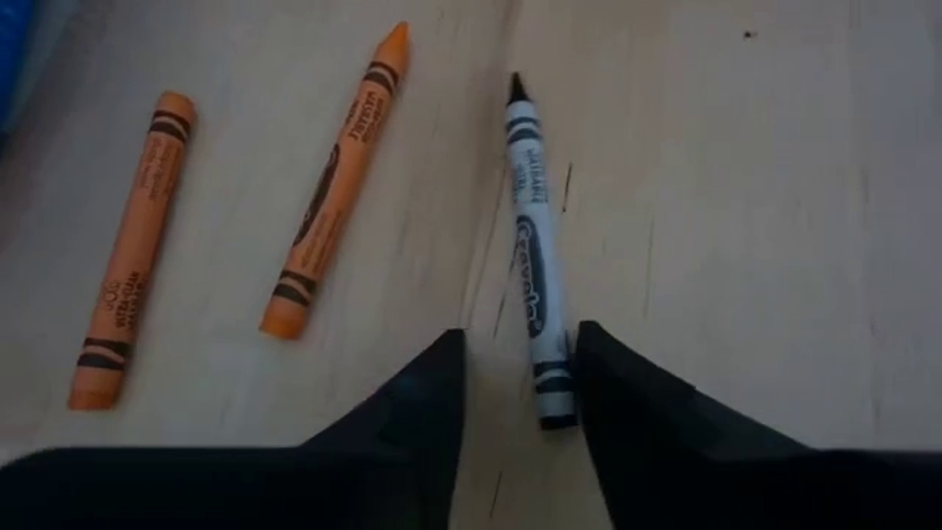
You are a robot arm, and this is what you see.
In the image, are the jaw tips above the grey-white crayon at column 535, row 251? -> No.
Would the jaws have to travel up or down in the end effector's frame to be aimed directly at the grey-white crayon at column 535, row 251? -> Up.
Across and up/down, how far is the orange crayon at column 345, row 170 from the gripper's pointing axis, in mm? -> Left: 41 millimeters, then up: 37 millimeters.
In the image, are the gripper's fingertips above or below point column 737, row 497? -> Above.
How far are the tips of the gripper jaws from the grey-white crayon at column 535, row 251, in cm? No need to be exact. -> 2 centimeters.
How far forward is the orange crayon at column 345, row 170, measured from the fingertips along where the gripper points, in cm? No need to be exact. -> 2 centimeters.
